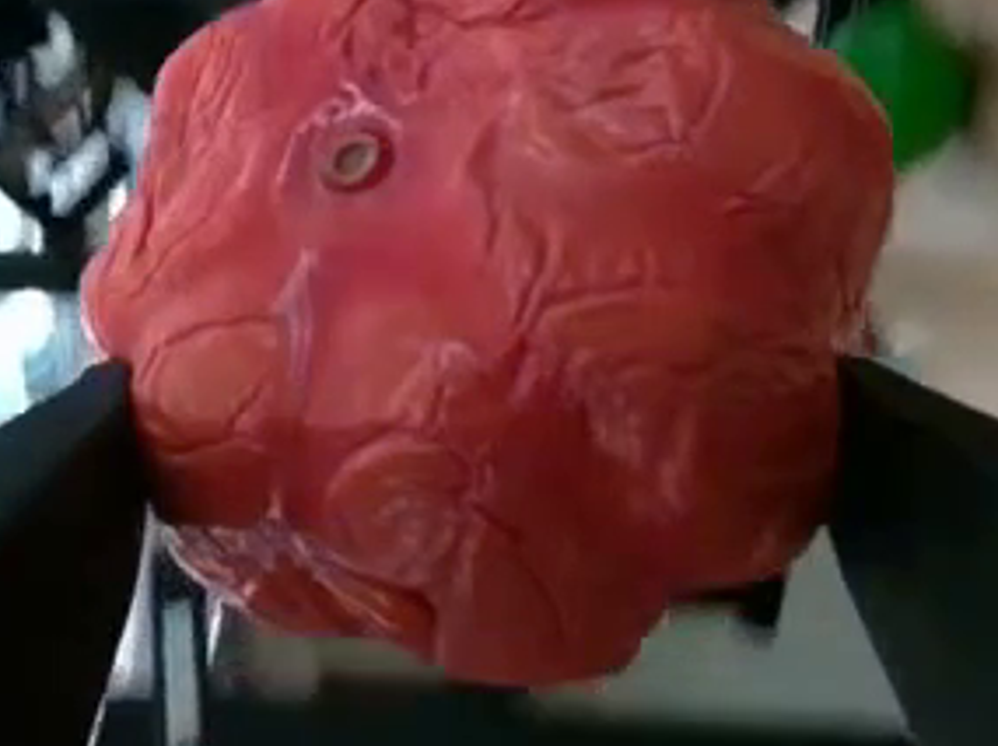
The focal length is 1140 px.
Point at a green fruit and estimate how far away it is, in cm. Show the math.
Pixel: (894, 47)
Edges: (874, 4), (948, 139)
Apparent size = sqrt((948 - 874)^2 + (139 - 4)^2) = 154 px
True size: about 7.0 cm
Depth = focal length * true size / apparent size = 1140 * 7.0 / 154 = 51.8 cm
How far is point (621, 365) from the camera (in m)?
0.087
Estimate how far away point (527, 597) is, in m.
0.091
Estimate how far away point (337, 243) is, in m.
0.097
